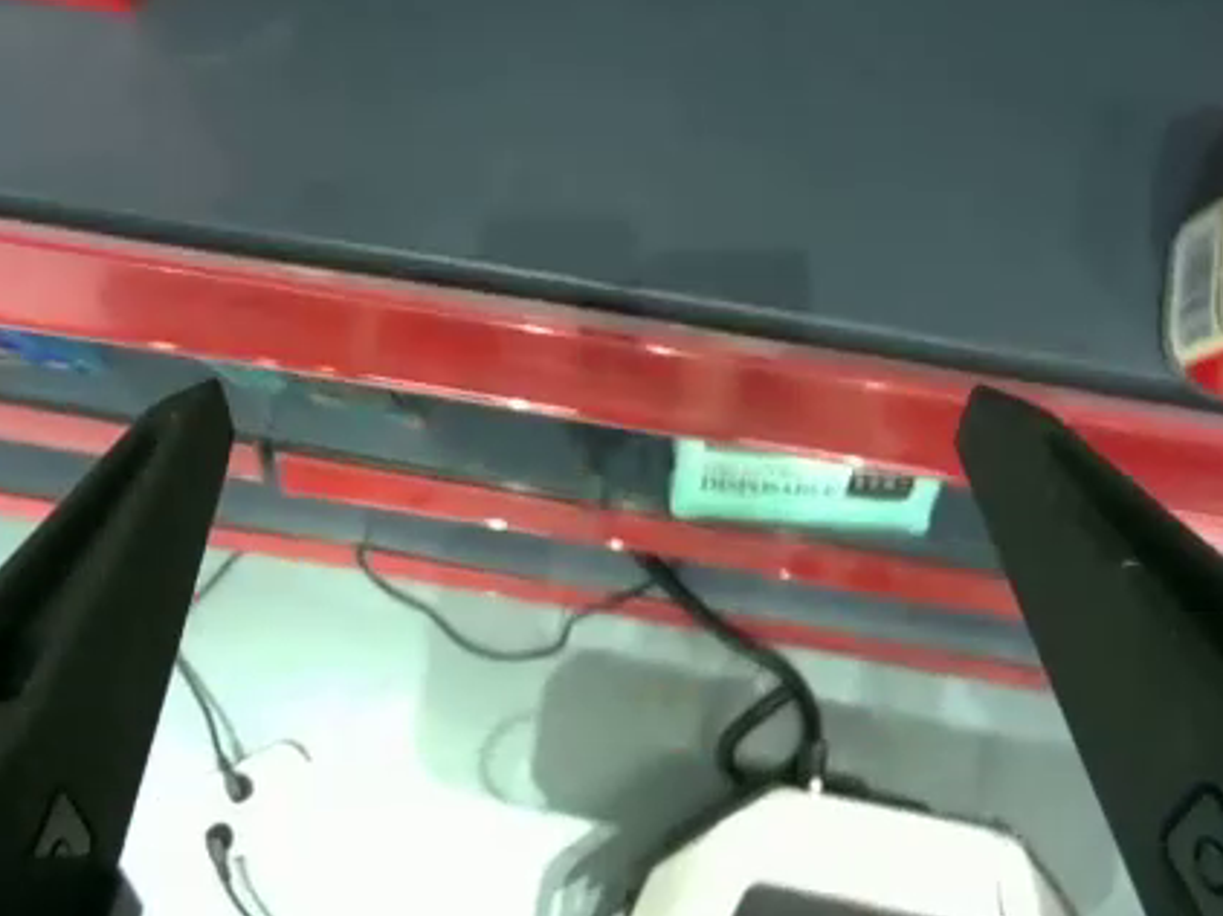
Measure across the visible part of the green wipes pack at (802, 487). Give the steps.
True size ≈ 17.9 cm
Edges: (671, 478), (936, 498)
Size in the image = √((936 - 671)² + (498 - 478)²) = 266 px
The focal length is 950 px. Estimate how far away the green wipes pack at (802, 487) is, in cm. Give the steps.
Distance = focal length · true size / size in the image = 950 · 17.9 / 266 = 63.9 cm
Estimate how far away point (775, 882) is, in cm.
90.3
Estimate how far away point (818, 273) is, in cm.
25.9
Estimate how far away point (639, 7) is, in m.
0.277
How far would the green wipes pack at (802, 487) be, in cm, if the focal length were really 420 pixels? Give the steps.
Distance = focal length · true size / size in the image = 420 · 17.9 / 266 = 28.3 cm
